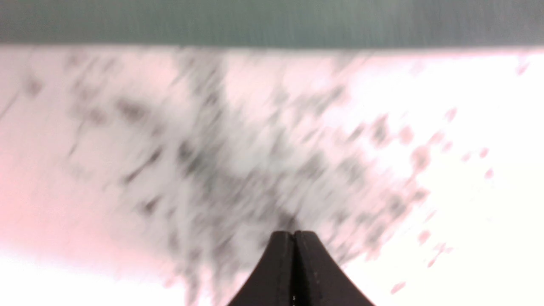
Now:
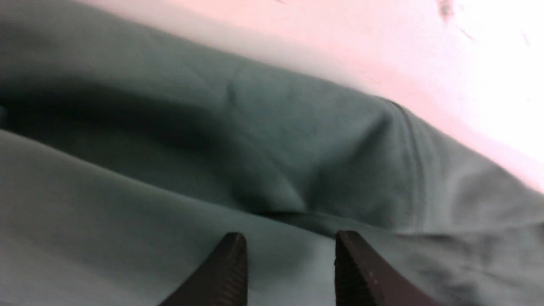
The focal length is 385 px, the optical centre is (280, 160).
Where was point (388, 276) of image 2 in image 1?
on the gripper
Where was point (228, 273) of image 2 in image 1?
on the gripper
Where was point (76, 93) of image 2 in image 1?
out of view
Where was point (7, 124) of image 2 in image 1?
out of view
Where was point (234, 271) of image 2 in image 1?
on the gripper
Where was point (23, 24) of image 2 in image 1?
out of view
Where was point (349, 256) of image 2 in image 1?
on the gripper
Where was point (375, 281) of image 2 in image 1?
on the gripper
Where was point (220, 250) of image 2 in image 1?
on the gripper
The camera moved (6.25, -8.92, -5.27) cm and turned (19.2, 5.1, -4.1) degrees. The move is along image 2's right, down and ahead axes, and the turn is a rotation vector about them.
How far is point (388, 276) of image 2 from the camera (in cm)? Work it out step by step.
Same point in image 1: it moves with the camera, so can't triangulate
Depth by eye ≈ 8.7 cm
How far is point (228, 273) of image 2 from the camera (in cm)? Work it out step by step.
Same point in image 1: it moves with the camera, so can't triangulate
Depth by eye ≈ 8.9 cm
